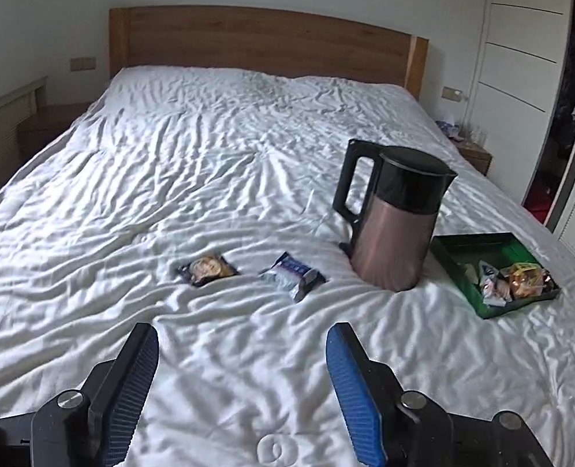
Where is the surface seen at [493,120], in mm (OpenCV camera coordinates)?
(1366, -726, 1954)

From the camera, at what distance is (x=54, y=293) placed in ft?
1.472

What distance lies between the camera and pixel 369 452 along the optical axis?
0.072 m

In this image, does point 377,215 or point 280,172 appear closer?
point 377,215

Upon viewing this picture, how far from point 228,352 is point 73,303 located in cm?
24.0

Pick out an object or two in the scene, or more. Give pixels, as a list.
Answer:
- green tray [457,254]

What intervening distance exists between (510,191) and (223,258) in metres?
1.960

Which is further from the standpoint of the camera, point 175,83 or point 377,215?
point 175,83

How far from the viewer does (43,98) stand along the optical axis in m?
1.666

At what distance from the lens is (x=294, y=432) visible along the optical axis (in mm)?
367

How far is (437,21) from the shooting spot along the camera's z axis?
1.823 meters

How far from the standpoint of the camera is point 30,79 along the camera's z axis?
1.482 m

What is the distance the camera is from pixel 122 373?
0.083 m

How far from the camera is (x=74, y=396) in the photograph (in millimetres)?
70

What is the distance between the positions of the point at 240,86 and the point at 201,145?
24.18 inches

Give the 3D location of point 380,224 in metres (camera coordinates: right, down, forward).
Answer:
(0.162, -0.015, 0.602)

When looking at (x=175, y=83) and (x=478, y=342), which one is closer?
(x=478, y=342)

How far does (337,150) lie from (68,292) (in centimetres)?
93.5
